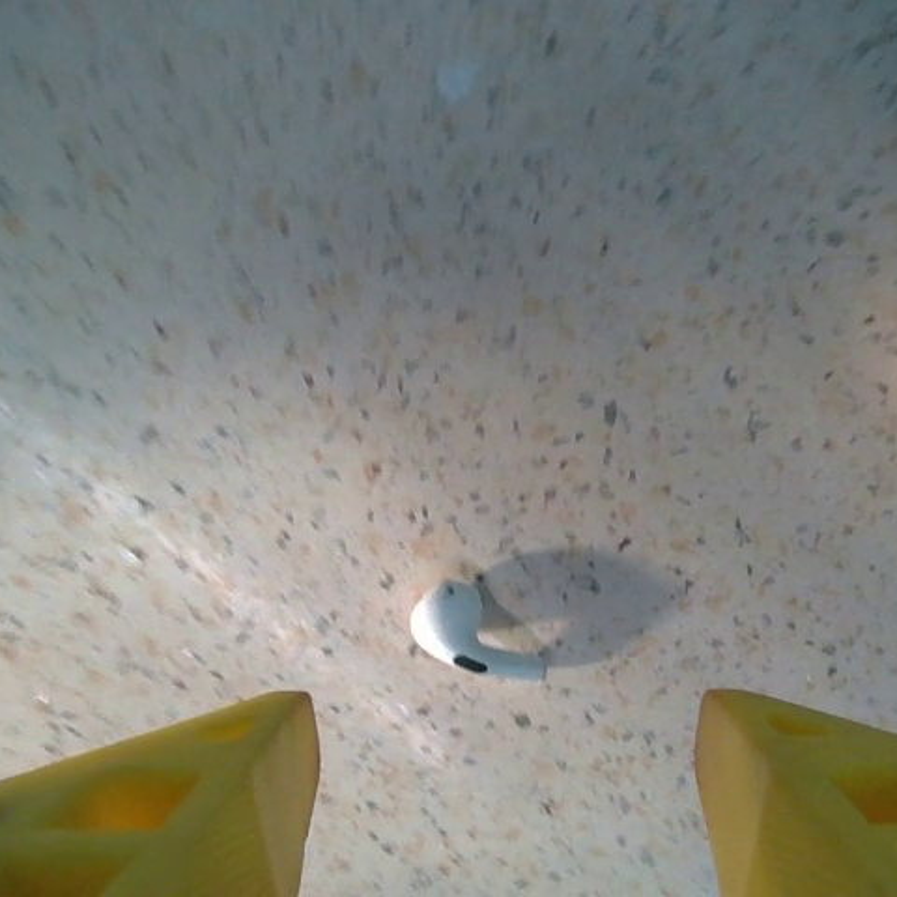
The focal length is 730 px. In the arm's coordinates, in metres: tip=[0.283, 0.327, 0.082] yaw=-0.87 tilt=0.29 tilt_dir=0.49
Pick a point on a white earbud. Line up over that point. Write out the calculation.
White earbud: pixel (445, 617)
Where the gripper would land: (485, 557)
Error right in the image ≈ -0.008 m
Error up in the image ≈ -0.010 m
Image right, in the arm's axes = (cos(yaw), sin(yaw)) = (cos(-0.87), sin(-0.87)) = (0.645, -0.764)
Image up, in the arm's axes = (-sin(yaw), cos(yaw)) = (0.764, 0.645)
Move = error right × image right + error up × image up = -0.008 × (0.645, -0.764) + (-0.010) × (0.764, 0.645) = (-0.013, 0.000) m
Target = tip + move = (0.283, 0.327) + (-0.013, 0.000) = (0.270, 0.327) m
Distance to move = √((-0.013)² + 0.000²) = 0.013 m
Already lined up (within 0.02 m)? 0.013 < 0.02, so yes
